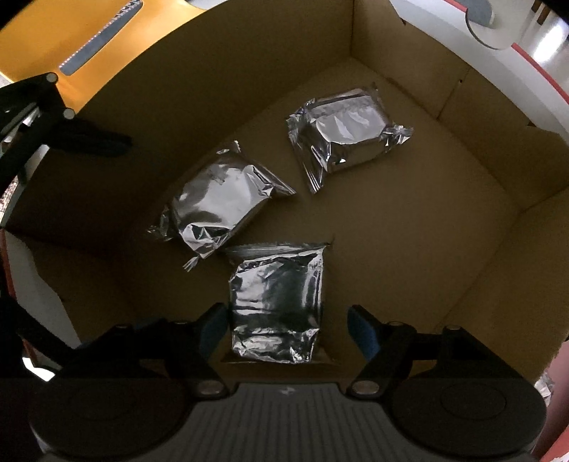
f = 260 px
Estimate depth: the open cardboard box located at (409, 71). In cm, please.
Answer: 17.2 centimeters.
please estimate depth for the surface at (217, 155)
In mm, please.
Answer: 179 millimeters.
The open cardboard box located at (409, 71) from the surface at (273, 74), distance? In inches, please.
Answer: 4.6 inches.
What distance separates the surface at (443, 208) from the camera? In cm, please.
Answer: 17.5 centimeters.
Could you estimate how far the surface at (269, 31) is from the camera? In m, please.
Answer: 0.144 meters.
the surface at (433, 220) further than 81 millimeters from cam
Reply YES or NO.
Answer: YES.
